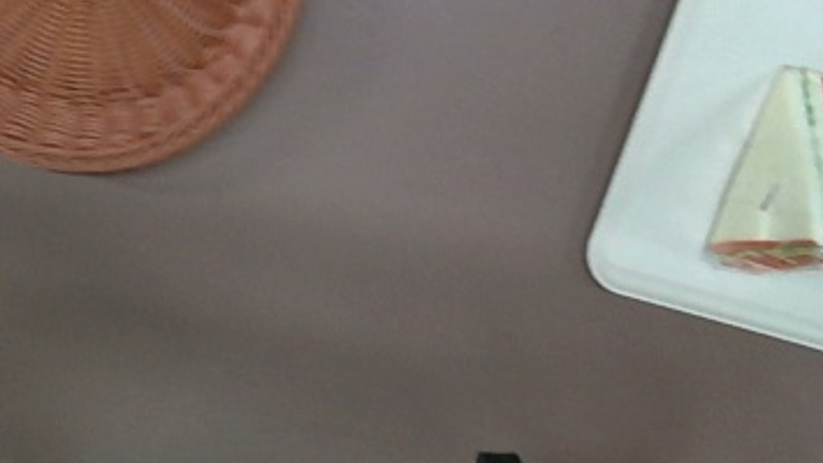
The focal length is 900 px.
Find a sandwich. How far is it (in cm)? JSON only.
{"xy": [794, 181], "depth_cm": 57.2}
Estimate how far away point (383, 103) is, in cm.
63.3
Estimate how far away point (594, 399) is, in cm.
67.8
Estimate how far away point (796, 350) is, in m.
0.67
